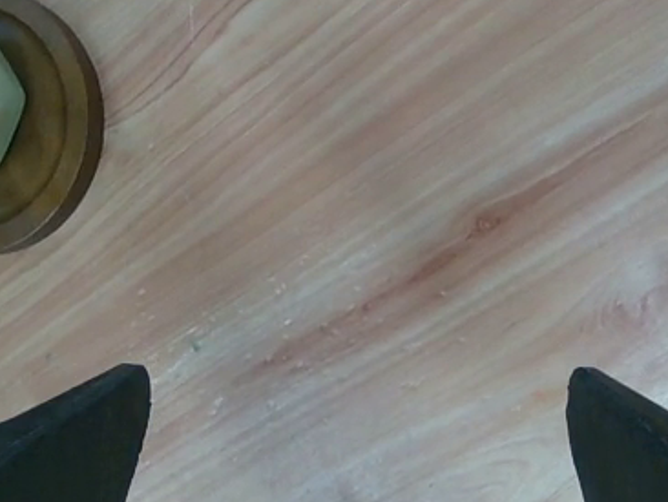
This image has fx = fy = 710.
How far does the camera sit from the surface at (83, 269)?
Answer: That's 29.9 centimetres.
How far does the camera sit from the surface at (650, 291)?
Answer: That's 24.1 centimetres.
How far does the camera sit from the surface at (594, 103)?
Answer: That's 24.7 centimetres.
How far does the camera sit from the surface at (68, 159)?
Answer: That's 28.9 centimetres.
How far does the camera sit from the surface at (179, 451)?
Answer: That's 28.7 centimetres.
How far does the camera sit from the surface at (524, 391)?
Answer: That's 25.2 centimetres.
